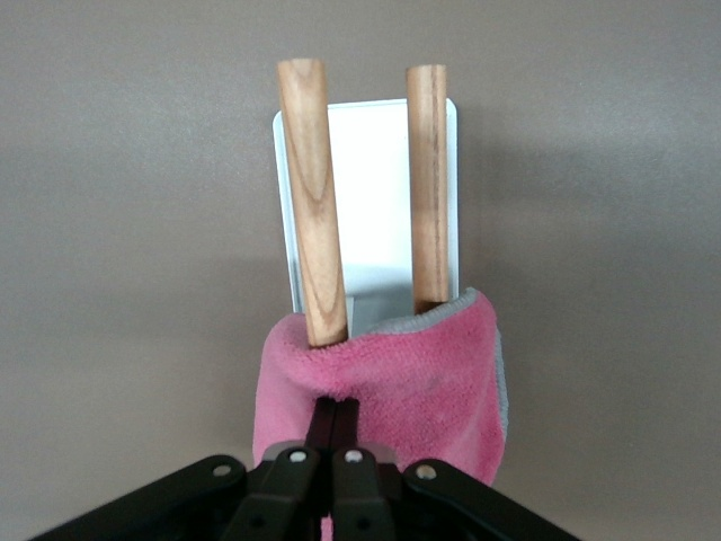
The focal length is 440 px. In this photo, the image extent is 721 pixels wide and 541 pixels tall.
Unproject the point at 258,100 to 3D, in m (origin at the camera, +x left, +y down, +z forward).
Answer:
(0.062, -0.103, 0.257)

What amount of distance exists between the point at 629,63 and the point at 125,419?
405mm

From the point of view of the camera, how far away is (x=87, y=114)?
0.857 ft

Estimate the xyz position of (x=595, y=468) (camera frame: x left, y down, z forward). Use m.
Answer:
(-0.172, 0.144, 0.322)

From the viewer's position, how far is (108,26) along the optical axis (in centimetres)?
24.8

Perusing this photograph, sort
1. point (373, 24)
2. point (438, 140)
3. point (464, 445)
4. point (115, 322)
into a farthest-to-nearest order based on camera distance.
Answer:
1. point (115, 322)
2. point (373, 24)
3. point (464, 445)
4. point (438, 140)

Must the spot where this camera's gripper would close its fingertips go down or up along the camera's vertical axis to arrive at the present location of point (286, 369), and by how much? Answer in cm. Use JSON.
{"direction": "up", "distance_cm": 2.9}

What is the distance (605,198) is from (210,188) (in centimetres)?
24.6

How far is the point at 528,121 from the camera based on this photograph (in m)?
0.257

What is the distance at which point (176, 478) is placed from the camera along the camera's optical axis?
0.106m

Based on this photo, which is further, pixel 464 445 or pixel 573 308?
pixel 573 308

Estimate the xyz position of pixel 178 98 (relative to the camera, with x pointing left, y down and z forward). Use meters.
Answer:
(0.110, -0.105, 0.258)

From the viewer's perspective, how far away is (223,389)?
0.311 meters

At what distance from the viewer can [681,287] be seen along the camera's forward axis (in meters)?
0.283

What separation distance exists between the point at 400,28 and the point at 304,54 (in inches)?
2.22

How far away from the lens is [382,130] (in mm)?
255

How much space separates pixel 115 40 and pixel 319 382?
23.7 centimetres

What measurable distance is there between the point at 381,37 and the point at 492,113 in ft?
0.255

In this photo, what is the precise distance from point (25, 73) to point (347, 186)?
201mm

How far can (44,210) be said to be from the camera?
0.911 feet

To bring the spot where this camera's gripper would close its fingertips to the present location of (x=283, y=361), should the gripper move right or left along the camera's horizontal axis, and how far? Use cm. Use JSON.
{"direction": "left", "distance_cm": 1.9}

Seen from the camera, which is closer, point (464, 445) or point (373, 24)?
point (464, 445)

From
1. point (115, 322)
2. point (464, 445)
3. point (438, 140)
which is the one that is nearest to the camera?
point (438, 140)

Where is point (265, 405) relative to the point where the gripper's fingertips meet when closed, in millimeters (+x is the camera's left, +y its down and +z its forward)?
(30, -9, 13)

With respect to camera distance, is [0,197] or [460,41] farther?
[0,197]

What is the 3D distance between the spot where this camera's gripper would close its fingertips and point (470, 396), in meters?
0.056

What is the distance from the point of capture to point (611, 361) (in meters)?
0.299
